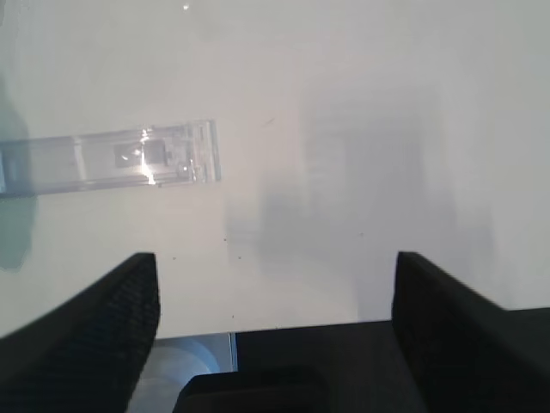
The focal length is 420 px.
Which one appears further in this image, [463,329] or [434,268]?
[434,268]

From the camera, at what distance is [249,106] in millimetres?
262

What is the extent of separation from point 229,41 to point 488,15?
0.16m

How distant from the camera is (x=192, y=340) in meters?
0.29

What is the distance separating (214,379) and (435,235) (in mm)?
172

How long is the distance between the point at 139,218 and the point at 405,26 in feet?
0.67

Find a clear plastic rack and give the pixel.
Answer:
(145, 159)

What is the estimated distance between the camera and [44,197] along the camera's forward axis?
0.26 metres

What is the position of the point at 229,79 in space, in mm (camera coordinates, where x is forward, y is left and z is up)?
(260, 30, 71)

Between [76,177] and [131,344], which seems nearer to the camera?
[131,344]

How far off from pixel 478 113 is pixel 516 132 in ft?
0.09

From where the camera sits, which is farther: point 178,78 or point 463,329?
point 178,78

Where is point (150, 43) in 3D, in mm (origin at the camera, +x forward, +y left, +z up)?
(256, 77, 91)

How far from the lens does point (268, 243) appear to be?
26.7 cm

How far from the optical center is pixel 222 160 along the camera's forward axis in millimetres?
263

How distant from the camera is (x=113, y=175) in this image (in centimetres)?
26.1

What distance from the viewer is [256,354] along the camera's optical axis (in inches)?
11.77

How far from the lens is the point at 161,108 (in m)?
0.26
